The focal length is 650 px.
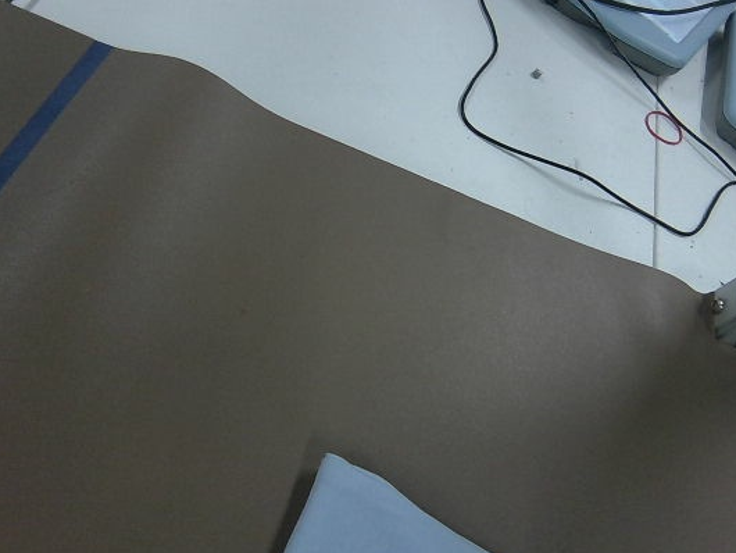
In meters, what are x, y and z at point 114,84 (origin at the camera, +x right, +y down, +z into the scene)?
(-0.128, -0.097, 0.329)

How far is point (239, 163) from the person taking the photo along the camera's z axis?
0.33 m

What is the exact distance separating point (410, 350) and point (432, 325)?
19 mm

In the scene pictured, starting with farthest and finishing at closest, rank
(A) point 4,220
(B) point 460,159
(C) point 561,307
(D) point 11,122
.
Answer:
1. (B) point 460,159
2. (C) point 561,307
3. (D) point 11,122
4. (A) point 4,220

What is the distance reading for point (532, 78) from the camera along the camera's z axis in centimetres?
60.1

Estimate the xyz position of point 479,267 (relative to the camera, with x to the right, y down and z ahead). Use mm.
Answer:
(59, -5, 340)

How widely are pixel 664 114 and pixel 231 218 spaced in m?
0.50

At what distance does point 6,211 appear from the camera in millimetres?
282

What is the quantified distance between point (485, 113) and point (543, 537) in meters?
0.38

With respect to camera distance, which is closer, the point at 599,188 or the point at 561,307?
the point at 561,307

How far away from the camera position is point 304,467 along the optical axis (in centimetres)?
26.7

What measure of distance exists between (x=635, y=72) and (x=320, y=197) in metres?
0.47

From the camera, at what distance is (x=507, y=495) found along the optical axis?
0.28m

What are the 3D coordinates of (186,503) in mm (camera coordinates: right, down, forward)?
(-68, 85, 249)

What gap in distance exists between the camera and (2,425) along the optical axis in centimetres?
24.3

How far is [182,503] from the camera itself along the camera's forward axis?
0.814 ft

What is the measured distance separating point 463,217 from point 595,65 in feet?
1.25

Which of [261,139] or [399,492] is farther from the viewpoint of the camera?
[261,139]

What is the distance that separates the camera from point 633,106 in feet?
2.06

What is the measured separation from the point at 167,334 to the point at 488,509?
15.6cm

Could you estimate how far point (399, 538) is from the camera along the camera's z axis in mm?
263

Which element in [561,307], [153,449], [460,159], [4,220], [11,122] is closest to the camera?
[153,449]

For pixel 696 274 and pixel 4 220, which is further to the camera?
pixel 696 274
